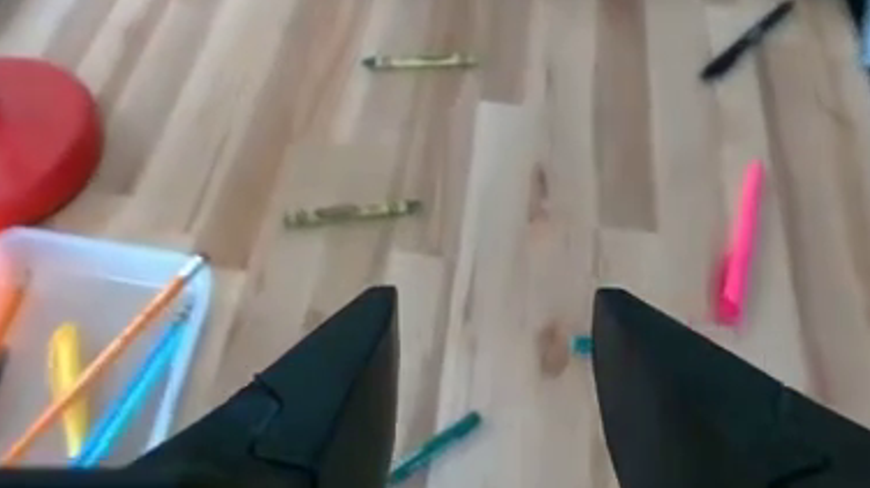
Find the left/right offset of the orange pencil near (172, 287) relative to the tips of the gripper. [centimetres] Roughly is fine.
Left by 17 centimetres
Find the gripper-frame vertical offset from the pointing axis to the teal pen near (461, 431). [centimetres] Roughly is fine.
Down by 21 centimetres
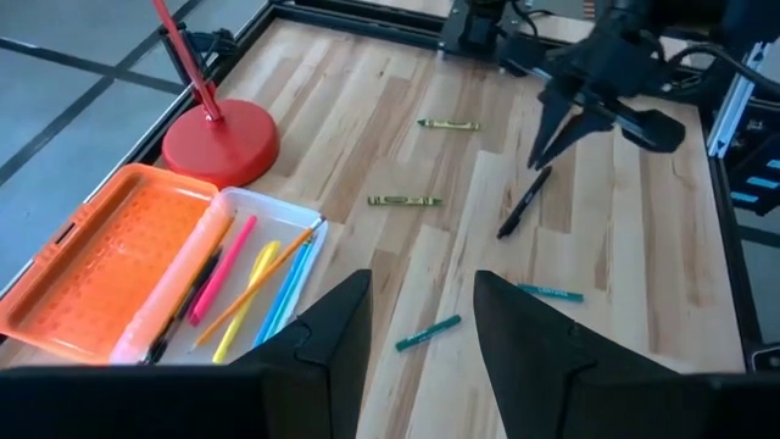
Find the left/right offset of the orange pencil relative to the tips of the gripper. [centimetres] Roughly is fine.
Left by 11 centimetres
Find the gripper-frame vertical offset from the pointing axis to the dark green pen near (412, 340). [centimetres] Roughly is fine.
Down by 19 centimetres
